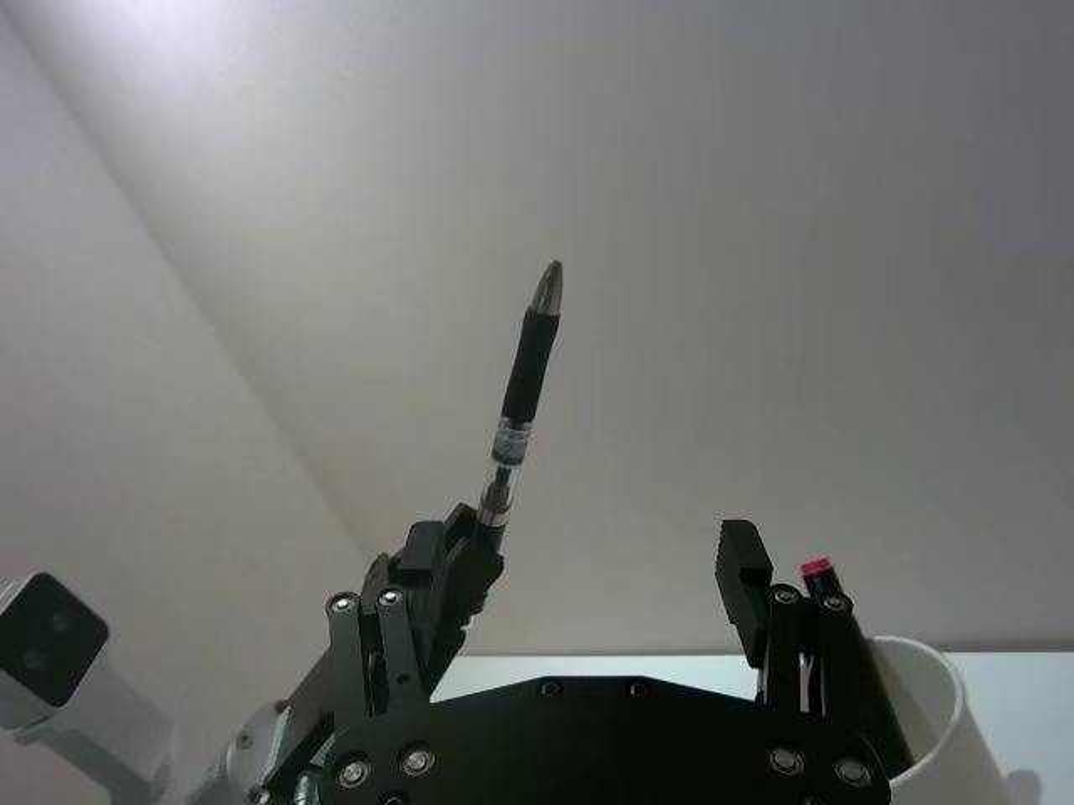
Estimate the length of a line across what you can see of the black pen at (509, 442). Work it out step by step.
Physical span ≈ 10.4 cm
Edges: (484, 544), (556, 262)
Span in pixels = √((556 - 484)² + (544 - 262)²) = 291 px
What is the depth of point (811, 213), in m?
0.35
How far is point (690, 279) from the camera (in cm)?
41.9
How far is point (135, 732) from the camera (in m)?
0.27
